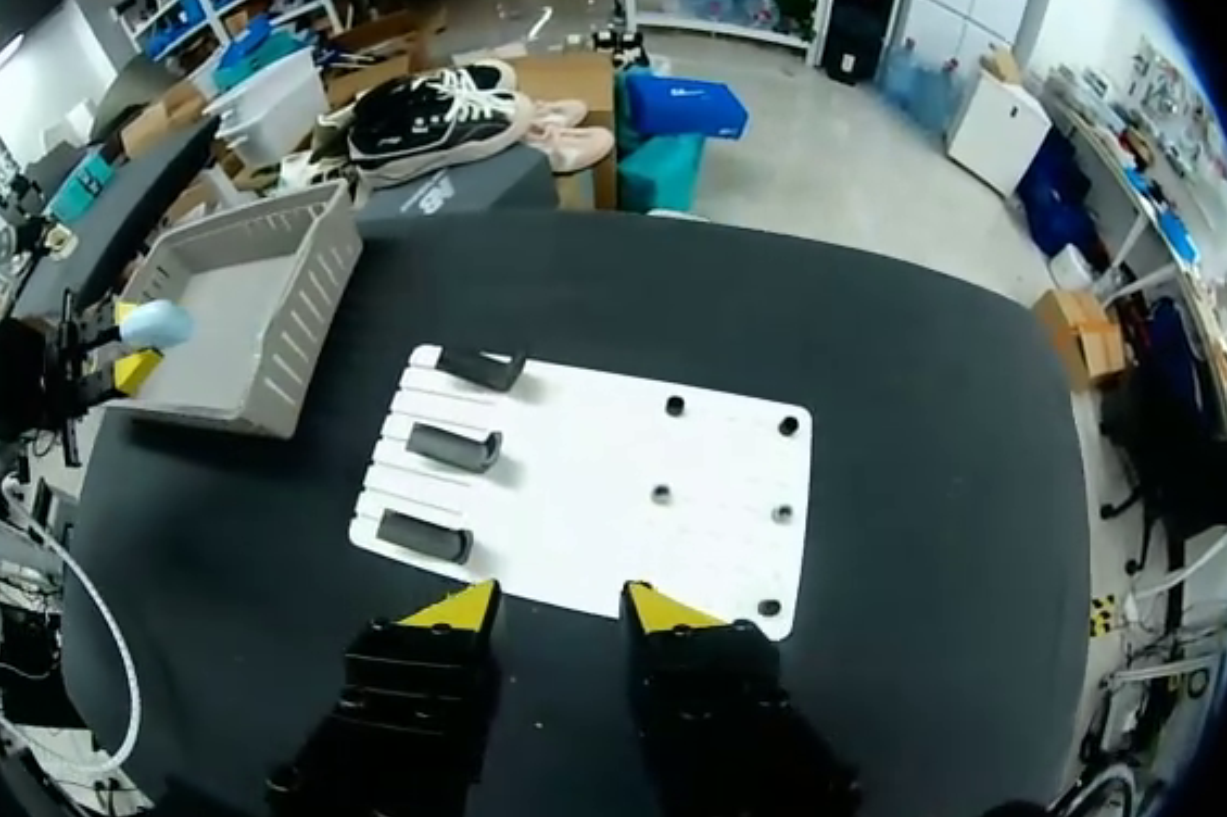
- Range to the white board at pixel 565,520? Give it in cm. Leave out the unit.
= 28.1
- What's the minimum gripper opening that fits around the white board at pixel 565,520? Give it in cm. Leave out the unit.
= 15.9
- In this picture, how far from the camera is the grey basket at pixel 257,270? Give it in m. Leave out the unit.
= 0.435
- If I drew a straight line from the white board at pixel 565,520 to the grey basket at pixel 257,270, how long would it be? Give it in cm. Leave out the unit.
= 45.9
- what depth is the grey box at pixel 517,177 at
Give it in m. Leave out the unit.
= 0.623
